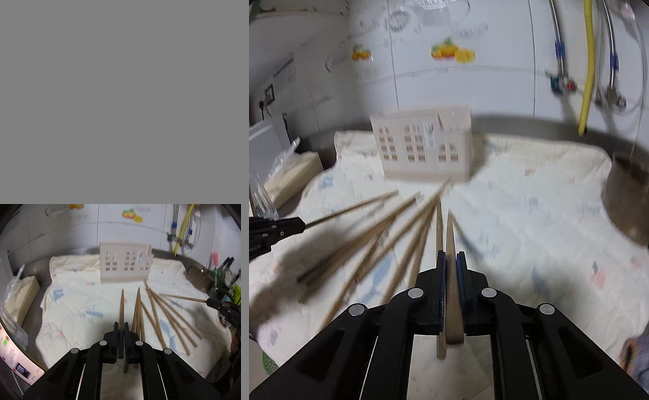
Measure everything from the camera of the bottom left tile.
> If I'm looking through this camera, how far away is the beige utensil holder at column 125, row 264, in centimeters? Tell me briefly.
Depth: 29 cm.
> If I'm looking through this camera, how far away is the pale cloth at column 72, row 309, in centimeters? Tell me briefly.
Depth: 22 cm.
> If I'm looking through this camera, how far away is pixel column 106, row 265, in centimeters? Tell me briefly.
Depth: 28 cm.
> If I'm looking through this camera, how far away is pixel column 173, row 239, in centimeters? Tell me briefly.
Depth: 35 cm.
